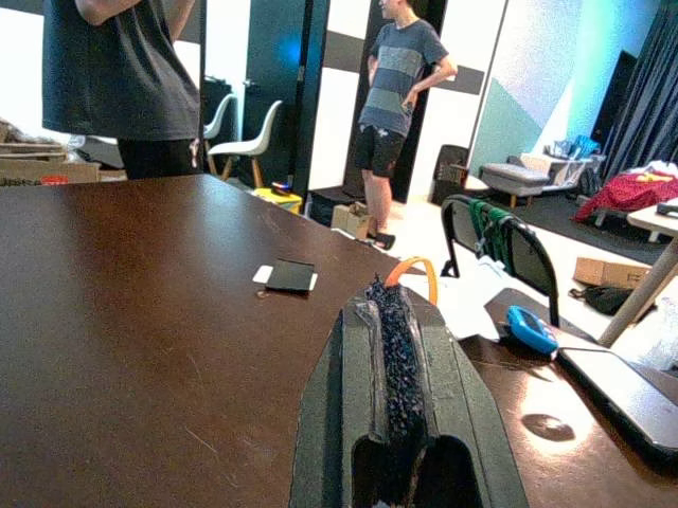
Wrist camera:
1. Between the spot at pixel 568,389 and the spot at pixel 306,430, what's the distance? Give it in millimeters. Tell me briefly.
roughly 457 mm
2. How far does the spot at pixel 481,384 sit from the spot at pixel 138,474? Give it in millimeters. Tell me briefly.
298 mm
3. Am I right that the spot at pixel 481,384 is closer to the camera than the spot at pixel 533,366, or not? Write 1 for yes and 0 for no.
1
